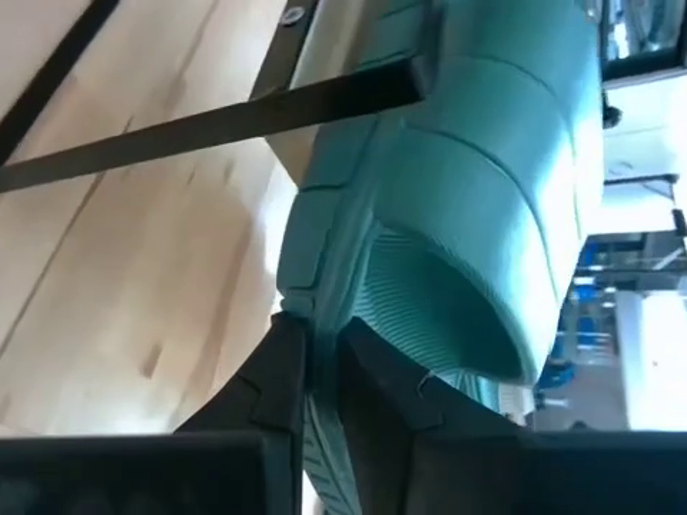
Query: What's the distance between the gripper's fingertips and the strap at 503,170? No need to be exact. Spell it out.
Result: six centimetres
